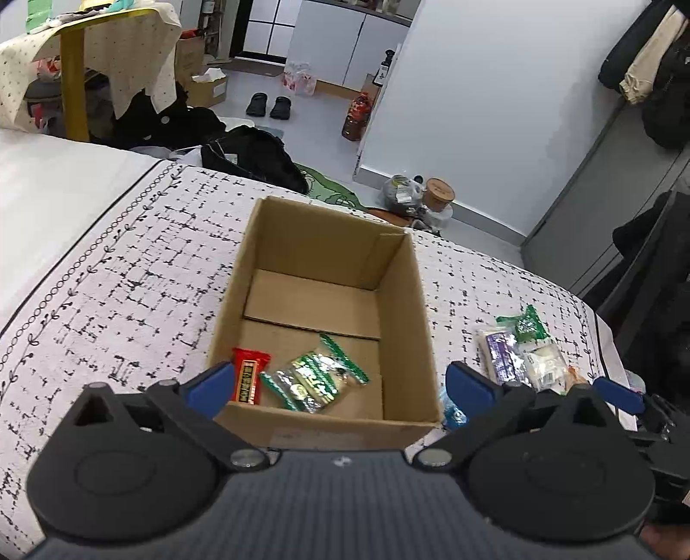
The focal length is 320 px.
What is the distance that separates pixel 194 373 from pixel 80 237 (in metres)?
0.258

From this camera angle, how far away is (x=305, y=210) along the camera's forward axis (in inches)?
11.96

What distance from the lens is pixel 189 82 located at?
1.376 meters

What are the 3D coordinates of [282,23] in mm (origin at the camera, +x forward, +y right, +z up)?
(2091, -526, 2350)

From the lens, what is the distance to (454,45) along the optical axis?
89.1cm

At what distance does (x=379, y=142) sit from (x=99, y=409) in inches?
55.03

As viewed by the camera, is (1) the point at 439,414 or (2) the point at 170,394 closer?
(2) the point at 170,394

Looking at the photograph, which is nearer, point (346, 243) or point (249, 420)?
point (249, 420)

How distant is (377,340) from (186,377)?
19.5 centimetres

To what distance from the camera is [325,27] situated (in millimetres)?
1749

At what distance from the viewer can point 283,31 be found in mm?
2158

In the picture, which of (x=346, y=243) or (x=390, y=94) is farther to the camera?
(x=390, y=94)

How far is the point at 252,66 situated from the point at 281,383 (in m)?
2.955

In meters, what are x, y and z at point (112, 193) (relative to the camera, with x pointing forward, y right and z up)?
(0.371, -0.338, 0.139)

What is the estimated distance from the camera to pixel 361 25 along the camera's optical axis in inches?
67.05

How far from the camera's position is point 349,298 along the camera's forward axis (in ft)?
1.194

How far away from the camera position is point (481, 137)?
114.7cm

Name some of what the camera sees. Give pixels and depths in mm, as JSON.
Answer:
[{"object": "red snack bar", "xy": [248, 379], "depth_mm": 248}, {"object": "open cardboard box", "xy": [401, 280], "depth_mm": 310}]
